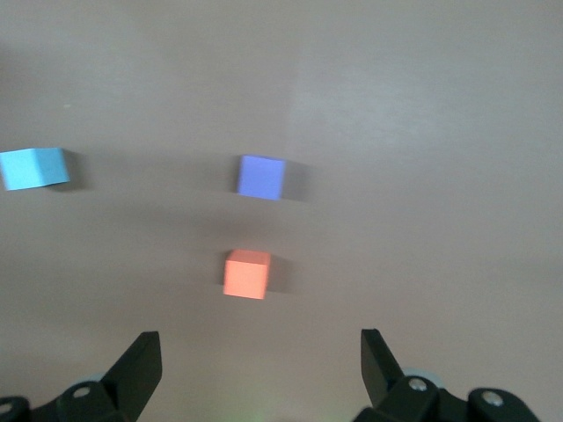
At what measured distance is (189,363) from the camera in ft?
2.182

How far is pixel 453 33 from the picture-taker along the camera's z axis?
0.500 metres

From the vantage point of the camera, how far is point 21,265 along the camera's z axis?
2.091 feet

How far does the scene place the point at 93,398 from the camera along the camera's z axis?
0.328 feet

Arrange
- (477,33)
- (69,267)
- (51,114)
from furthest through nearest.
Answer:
(69,267), (51,114), (477,33)

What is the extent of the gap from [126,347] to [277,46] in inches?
24.35

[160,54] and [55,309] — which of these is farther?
[55,309]

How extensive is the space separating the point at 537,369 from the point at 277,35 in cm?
73.8

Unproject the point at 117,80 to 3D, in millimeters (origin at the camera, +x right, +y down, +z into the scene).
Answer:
(-271, -215, 549)

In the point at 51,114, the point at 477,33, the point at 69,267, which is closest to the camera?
the point at 477,33

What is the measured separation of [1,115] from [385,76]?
2.101 ft

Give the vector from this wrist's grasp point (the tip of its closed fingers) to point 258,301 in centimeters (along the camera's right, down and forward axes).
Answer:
(-3.6, 10.5, 46.0)

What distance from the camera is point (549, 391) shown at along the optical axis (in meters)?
0.624

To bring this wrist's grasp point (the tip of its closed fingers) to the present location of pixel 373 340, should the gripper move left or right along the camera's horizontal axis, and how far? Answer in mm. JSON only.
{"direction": "right", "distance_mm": 46}

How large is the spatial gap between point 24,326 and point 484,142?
90.6cm

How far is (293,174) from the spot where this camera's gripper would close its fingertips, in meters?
0.421

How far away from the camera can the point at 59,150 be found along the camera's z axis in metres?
0.572

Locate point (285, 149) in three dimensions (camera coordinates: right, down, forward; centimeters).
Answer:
(0.3, -10.4, 55.7)

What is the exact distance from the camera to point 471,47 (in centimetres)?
50.2

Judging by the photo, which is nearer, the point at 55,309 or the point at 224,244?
the point at 224,244

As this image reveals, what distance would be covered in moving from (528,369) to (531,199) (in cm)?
32.1

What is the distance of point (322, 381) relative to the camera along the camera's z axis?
65.5 cm

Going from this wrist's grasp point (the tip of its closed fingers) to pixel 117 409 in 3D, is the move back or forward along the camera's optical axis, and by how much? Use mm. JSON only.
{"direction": "back", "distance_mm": 53}

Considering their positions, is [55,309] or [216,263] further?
[55,309]

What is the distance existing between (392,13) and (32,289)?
796mm

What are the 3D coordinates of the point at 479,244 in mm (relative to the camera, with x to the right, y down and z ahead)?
(331, 55, 571)

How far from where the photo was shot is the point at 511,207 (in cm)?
55.3
